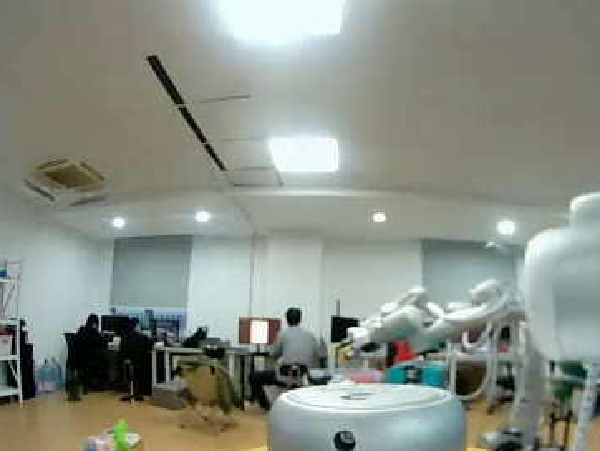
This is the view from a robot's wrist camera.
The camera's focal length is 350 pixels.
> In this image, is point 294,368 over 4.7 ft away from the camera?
Yes.
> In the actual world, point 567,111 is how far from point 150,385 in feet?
They're about 18.1 ft apart.
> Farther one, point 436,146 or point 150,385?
The farther one is point 150,385.
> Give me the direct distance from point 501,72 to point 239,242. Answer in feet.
I'd say 13.0 ft.
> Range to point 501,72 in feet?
Roughly 6.0 ft from the viewpoint.
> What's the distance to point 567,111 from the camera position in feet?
Estimated at 6.4 ft.
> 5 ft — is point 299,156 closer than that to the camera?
No.
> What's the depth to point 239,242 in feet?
Around 16.3 ft.
